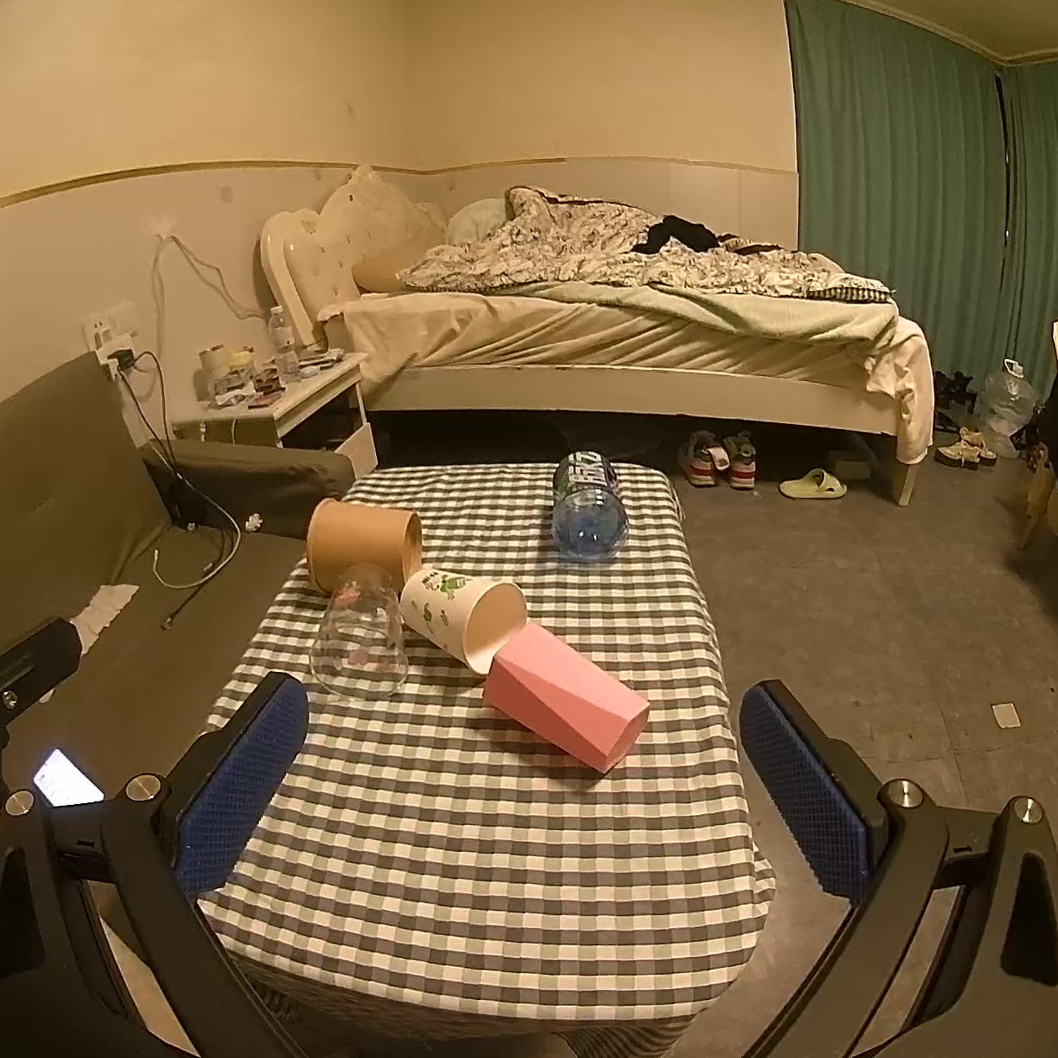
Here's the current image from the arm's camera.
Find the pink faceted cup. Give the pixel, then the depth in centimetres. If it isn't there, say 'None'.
x=564, y=706, 30 cm
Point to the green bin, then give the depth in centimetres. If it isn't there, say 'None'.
None
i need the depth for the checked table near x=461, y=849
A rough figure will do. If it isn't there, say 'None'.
around 27 cm
